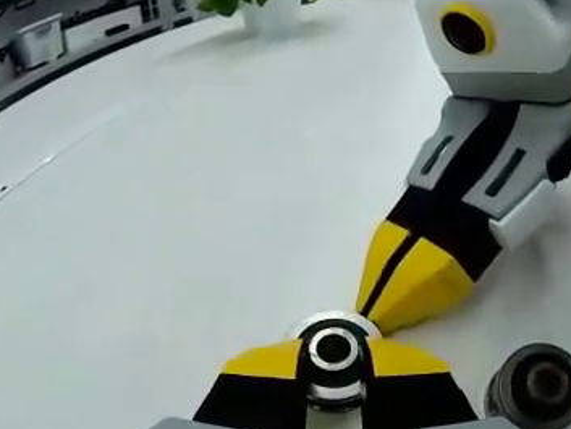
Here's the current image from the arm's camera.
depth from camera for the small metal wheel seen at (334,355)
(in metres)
0.131
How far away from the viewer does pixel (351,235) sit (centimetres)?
20.0
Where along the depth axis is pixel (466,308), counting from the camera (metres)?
0.148
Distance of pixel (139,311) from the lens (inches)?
6.8
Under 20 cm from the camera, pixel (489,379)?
Yes.
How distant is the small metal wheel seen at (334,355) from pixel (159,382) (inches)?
3.3
